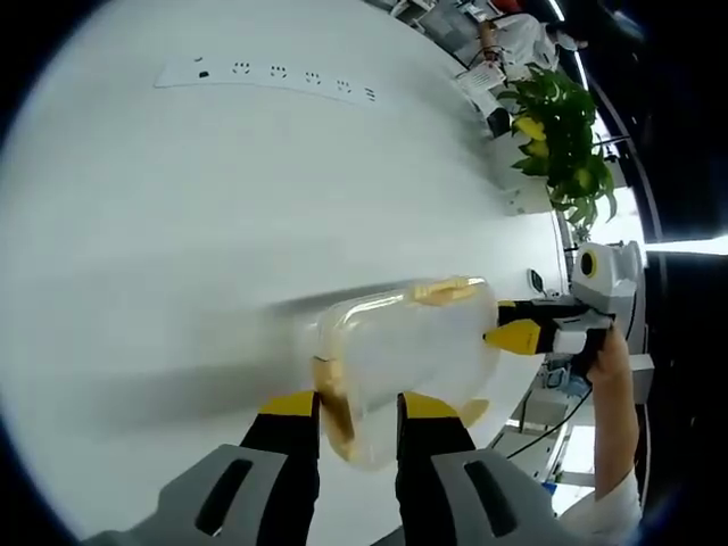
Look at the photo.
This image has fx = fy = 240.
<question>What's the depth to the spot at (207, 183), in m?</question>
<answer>That's 0.142 m.</answer>
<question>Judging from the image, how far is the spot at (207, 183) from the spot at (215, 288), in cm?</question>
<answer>They're about 7.8 cm apart.</answer>
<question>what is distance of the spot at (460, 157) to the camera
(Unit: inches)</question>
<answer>About 14.1 in from the camera.</answer>
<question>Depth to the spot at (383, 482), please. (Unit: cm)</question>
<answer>About 20.0 cm from the camera.</answer>
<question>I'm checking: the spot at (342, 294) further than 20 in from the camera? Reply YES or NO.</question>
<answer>NO</answer>
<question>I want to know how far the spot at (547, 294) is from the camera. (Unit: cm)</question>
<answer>Roughly 62.7 cm from the viewpoint.</answer>
